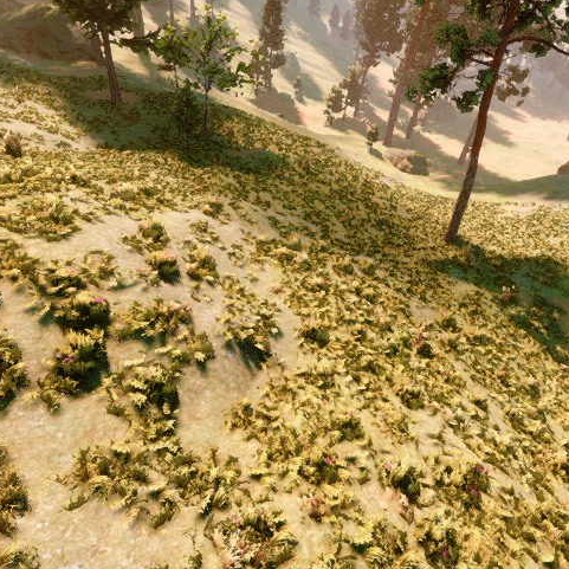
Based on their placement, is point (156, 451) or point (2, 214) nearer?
point (156, 451)

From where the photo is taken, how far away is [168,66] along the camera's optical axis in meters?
40.3

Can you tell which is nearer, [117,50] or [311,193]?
[311,193]

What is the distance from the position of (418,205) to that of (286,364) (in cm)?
2685

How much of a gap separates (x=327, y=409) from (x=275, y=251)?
6.63 m

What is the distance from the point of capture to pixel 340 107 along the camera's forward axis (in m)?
59.7

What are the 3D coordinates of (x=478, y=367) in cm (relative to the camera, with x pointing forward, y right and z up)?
(1145, 603, -253)

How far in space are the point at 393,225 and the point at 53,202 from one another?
761 inches

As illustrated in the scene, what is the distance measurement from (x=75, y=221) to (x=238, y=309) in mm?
4000

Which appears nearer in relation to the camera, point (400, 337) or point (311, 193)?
point (400, 337)

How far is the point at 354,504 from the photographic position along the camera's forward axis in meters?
5.70

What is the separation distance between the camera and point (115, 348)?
6452 millimetres

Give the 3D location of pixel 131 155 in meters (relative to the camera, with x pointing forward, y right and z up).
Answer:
(18.26, -7.17, 6.20)

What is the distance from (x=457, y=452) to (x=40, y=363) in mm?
7261

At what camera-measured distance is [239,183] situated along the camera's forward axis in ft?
62.9

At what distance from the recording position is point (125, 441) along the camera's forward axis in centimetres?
552

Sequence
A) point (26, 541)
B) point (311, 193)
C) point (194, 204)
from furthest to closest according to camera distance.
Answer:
point (311, 193), point (194, 204), point (26, 541)

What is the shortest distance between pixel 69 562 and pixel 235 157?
22.2 metres

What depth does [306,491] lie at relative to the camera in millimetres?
5632

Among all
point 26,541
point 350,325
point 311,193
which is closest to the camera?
point 26,541

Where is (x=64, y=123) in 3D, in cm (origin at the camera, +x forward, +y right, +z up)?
(2006, -1129, 840)

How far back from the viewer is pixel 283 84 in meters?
72.2

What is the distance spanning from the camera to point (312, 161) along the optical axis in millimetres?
29068
